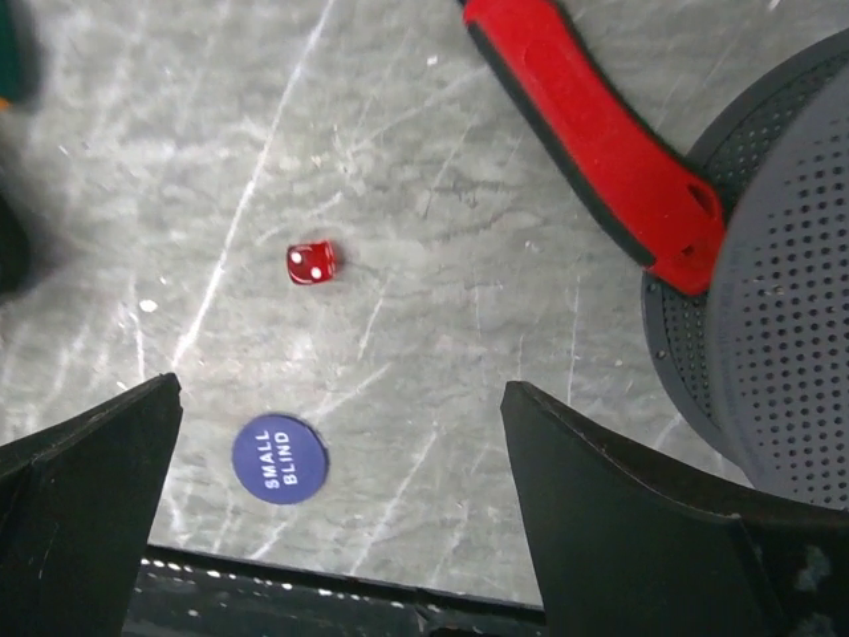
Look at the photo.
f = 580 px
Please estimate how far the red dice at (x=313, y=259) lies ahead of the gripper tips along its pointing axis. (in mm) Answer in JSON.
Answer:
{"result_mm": 96}
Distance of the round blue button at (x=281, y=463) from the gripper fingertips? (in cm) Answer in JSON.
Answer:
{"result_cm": 15.1}
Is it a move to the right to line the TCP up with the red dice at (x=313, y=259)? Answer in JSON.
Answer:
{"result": false}
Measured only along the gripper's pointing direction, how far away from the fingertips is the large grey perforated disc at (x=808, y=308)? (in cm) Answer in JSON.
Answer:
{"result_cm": 3.3}
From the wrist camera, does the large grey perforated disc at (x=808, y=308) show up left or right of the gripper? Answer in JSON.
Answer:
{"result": "right"}
